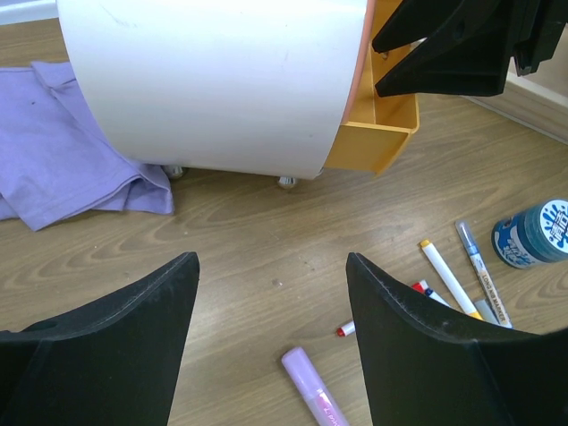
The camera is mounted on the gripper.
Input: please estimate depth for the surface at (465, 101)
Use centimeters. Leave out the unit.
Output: 48.6
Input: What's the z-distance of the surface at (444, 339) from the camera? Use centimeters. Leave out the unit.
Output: 6.1
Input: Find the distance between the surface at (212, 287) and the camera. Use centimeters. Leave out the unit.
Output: 35.8
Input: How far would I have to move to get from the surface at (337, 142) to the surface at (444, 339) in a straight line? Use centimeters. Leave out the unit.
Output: 21.6
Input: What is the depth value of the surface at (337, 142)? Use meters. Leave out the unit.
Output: 0.264
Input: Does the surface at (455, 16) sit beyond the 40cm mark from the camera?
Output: no
